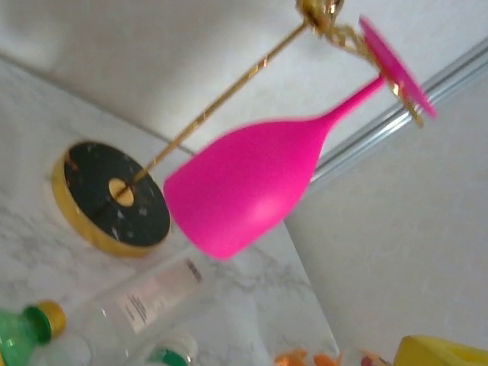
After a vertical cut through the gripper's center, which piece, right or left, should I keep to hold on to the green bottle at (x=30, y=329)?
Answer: Left.
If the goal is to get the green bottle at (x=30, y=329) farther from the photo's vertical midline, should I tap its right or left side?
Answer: Right.
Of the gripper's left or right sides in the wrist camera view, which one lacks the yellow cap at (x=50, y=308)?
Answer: Right.
